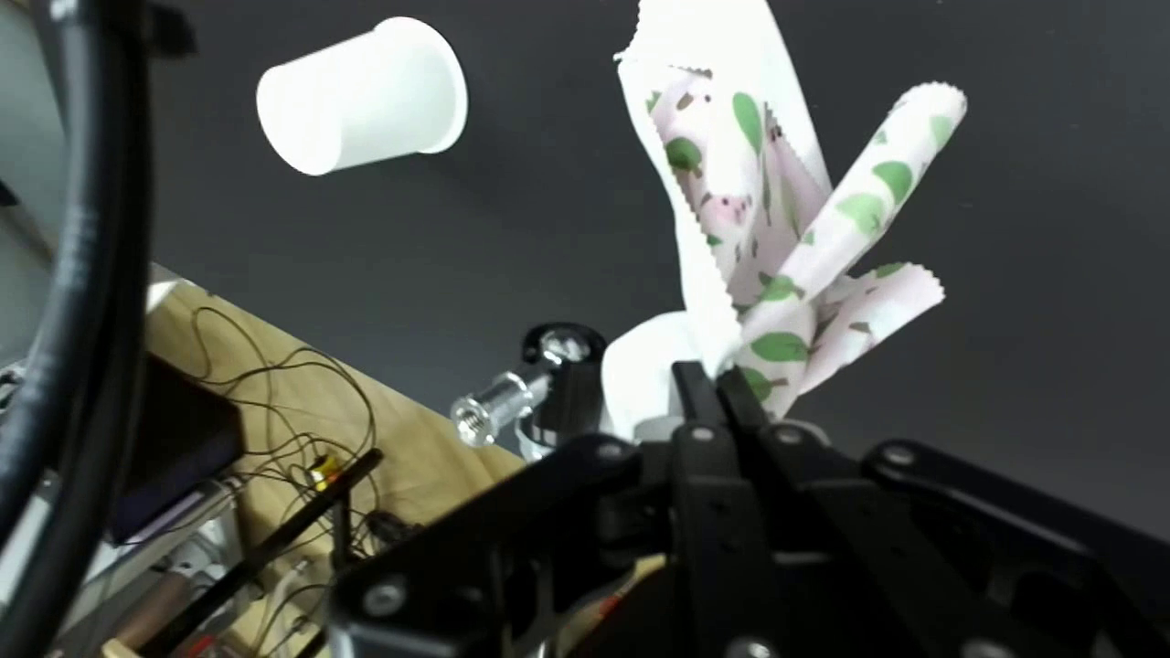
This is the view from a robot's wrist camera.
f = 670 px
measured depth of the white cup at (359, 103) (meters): 0.394
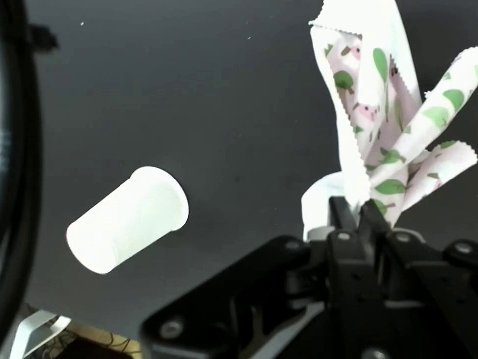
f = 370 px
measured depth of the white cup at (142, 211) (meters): 0.401
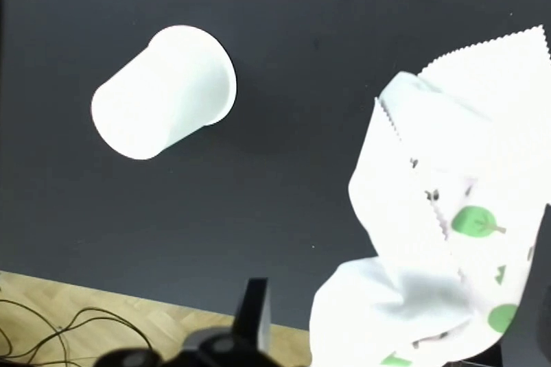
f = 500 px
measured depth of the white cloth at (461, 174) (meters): 0.195
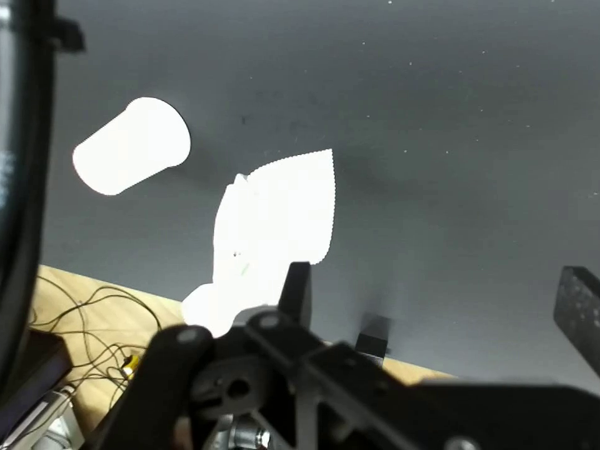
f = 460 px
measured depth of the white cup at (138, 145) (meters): 0.507
